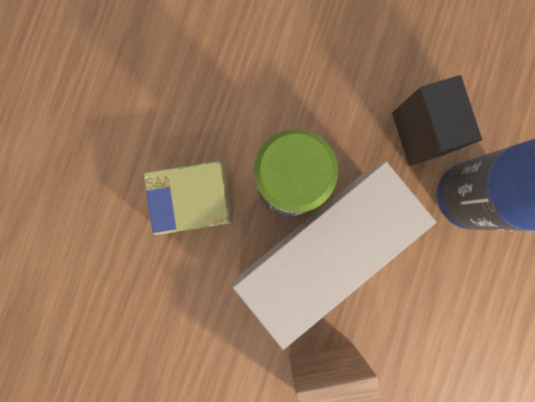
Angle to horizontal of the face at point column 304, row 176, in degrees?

0

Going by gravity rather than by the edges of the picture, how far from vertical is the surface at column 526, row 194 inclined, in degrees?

27

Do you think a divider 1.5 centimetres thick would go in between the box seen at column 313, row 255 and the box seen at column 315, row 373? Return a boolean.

true

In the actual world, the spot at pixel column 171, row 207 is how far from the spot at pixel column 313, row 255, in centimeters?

12.0

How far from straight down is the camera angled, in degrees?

3

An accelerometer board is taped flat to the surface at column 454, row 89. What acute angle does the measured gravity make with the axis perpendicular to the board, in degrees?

0

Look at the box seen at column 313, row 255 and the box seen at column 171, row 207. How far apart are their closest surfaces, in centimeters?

3.9

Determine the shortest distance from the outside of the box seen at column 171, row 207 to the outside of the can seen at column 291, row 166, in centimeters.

2.6

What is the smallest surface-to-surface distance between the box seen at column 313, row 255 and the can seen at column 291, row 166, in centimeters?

0.7

